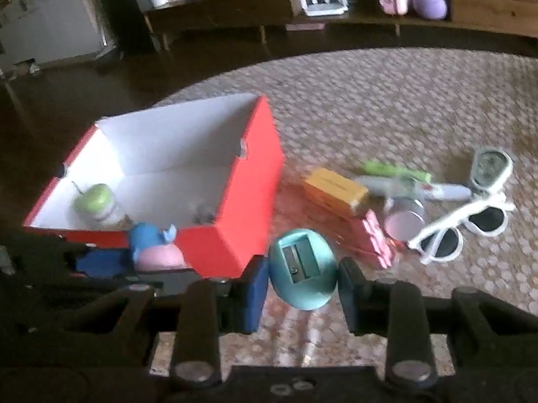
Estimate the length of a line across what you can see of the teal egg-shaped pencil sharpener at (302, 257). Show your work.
Physical size ~ 3.0 cm
Opposite edges: (302, 228), (302, 310)
Apparent size = 310 - 228 = 82 px
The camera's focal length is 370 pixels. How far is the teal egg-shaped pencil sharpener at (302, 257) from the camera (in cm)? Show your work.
Depth = focal length * physical size / apparent size = 370 * 3.0 / 82 = 13.5 cm
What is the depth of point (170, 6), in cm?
215.0
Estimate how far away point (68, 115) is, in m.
2.15
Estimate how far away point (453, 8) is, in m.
1.49
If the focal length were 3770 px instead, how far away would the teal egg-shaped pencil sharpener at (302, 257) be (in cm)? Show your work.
Depth = focal length * physical size / apparent size = 3770 * 3.0 / 82 = 137.9 cm
